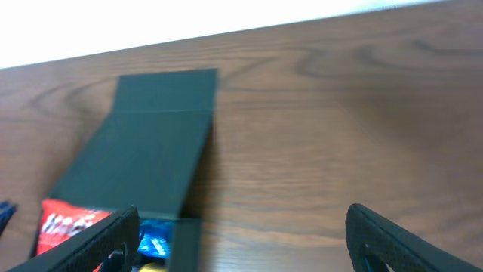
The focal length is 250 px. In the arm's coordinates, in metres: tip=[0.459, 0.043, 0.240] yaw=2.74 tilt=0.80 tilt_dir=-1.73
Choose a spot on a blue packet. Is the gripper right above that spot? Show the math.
Blue packet: pixel (155, 229)
Where the gripper would land: (284, 222)
Gap right in the picture ~ -0.166 m
Gap up in the picture ~ -0.010 m
Picture right, in the arm's axes = (cos(yaw), sin(yaw)) = (cos(2.74), sin(2.74)) = (-0.920, 0.391)
Picture up, in the arm's axes = (-sin(yaw), cos(yaw)) = (-0.391, -0.920)
Move = gap right * picture right + gap up * picture up = -0.166 * (-0.920, 0.391) + (-0.010) * (-0.391, -0.920) = (0.157, -0.056) m
Goal = tip + move = (0.459, 0.043) + (0.157, -0.056) = (0.616, -0.013) m
Length of the move = sqrt(0.157**2 + (-0.056)**2) = 0.167 m
Lined up (within 0.02 m)? 0.167 >= 0.02, so no
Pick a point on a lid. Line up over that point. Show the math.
Lid: pixel (133, 167)
Where the gripper would land: (284, 222)
Gap right in the picture ~ -0.199 m
Gap up in the picture ~ 0.070 m
Picture right, in the arm's axes = (cos(yaw), sin(yaw)) = (cos(2.74), sin(2.74)) = (-0.920, 0.391)
Picture up, in the arm's axes = (-sin(yaw), cos(yaw)) = (-0.391, -0.920)
Move = gap right * picture right + gap up * picture up = -0.199 * (-0.920, 0.391) + 0.070 * (-0.391, -0.920) = (0.156, -0.142) m
Goal = tip + move = (0.459, 0.043) + (0.156, -0.142) = (0.615, -0.099) m
Length of the move = sqrt(0.156**2 + (-0.142)**2) = 0.211 m
Lined up already (within 0.02 m)? 0.211 >= 0.02, so no
